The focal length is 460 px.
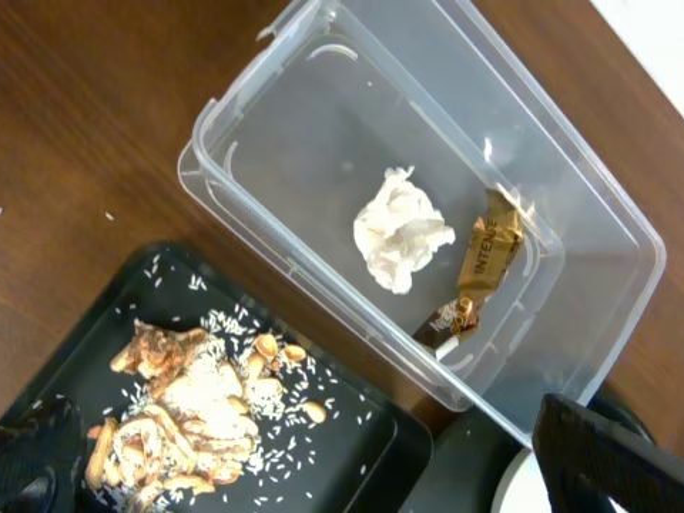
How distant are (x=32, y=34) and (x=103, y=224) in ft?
0.429

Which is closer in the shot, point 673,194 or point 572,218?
point 572,218

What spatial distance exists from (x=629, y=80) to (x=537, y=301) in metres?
0.260

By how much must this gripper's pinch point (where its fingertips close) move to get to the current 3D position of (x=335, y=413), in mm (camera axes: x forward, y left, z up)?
(279, -1, -94)

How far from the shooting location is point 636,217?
352 mm

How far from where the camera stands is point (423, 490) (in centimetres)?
40.8

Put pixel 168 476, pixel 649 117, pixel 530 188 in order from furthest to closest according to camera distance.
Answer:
pixel 649 117, pixel 530 188, pixel 168 476

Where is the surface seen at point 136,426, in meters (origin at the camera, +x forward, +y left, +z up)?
(0.311, 0.143, -0.118)

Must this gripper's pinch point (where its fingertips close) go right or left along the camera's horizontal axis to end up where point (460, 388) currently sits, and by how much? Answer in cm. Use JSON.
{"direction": "right", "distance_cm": 8.4}

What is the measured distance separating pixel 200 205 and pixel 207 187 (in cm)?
1.5

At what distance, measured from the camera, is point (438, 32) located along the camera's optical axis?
0.320 meters

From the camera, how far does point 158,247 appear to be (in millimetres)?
318

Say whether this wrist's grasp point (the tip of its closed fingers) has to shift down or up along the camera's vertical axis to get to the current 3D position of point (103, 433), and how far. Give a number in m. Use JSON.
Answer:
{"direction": "down", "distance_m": 0.088}

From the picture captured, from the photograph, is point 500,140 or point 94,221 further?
point 500,140

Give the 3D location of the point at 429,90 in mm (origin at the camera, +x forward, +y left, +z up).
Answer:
(386, -72, 137)

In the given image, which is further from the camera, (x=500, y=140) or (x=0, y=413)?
(x=500, y=140)

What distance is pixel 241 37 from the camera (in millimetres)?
340

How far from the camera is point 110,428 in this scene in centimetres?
30.6

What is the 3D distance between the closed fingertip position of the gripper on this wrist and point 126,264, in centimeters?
26.0

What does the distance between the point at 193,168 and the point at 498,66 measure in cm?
22.0

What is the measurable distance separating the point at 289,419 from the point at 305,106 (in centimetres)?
24.4

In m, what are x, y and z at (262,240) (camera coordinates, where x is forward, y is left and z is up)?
(0.347, 0.060, 0.012)

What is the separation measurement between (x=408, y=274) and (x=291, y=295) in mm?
91

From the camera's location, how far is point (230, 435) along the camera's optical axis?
33.8 cm

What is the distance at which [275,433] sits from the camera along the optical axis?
0.355 m

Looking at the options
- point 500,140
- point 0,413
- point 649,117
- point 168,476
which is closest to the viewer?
point 0,413

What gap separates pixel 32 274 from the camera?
0.290m
